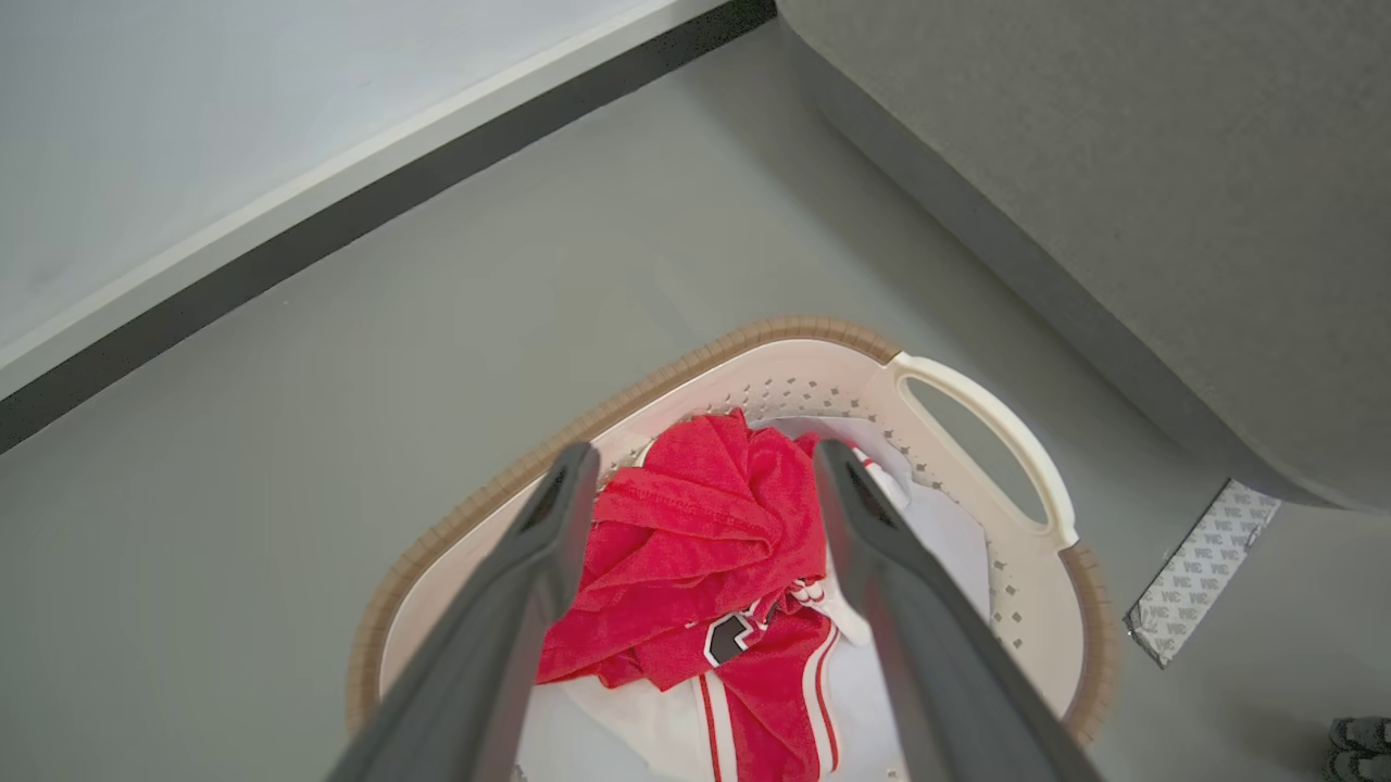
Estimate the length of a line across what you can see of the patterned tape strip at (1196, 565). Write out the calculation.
True size: about 4.6 cm
Edges: (1176, 550), (1225, 587)
Size in pixels = sqrt((1225 - 1176)^2 + (587 - 550)^2) = 61 px
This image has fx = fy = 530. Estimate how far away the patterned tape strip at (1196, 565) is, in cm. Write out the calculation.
Depth = focal length * true size / size in pixels = 530 * 4.6 / 61 = 40.0 cm
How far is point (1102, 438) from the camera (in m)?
0.409
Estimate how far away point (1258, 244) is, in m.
0.242
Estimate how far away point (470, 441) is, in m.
0.393
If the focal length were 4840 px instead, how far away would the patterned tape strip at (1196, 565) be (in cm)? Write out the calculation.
Depth = focal length * true size / size in pixels = 4840 * 4.6 / 61 = 365.0 cm
